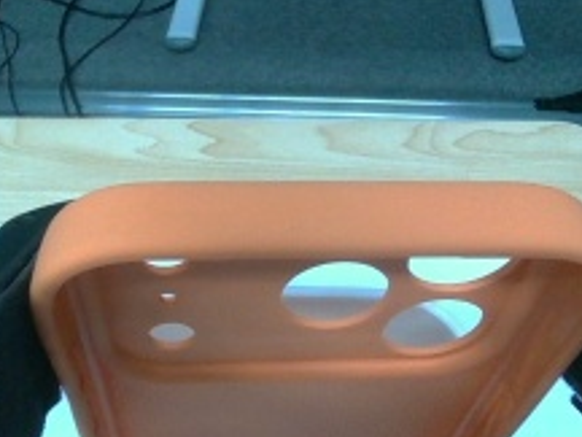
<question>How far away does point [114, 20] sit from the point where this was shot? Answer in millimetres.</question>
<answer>Its depth is about 1431 millimetres.</answer>
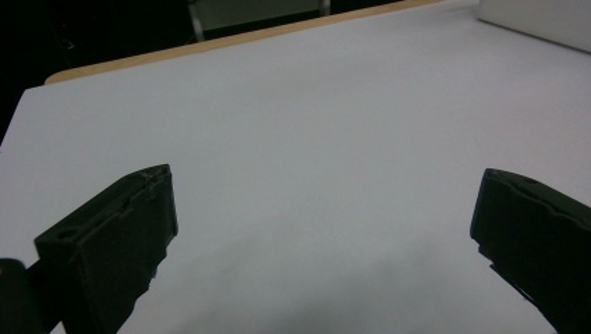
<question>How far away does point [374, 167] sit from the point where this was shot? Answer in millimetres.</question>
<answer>Its depth is about 214 millimetres.</answer>
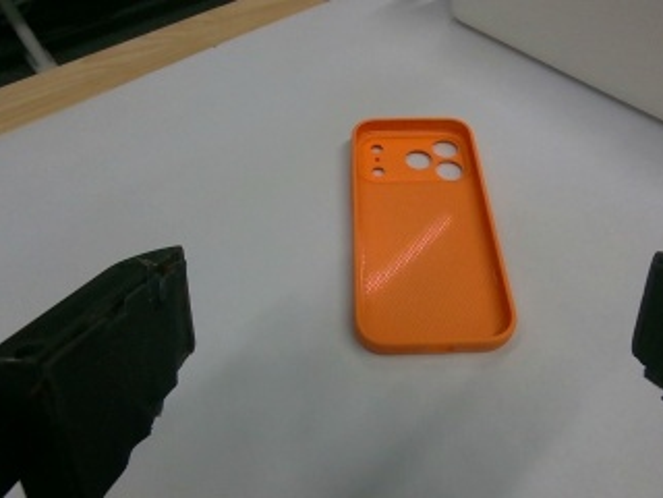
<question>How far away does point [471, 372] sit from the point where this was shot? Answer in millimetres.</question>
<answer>Its depth is about 197 millimetres.</answer>
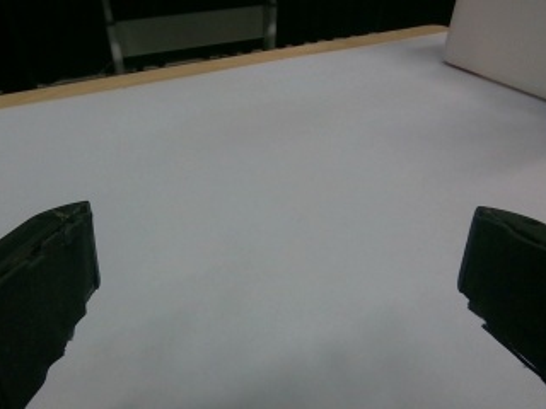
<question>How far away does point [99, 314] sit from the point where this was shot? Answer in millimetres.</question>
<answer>Its depth is about 176 millimetres.</answer>
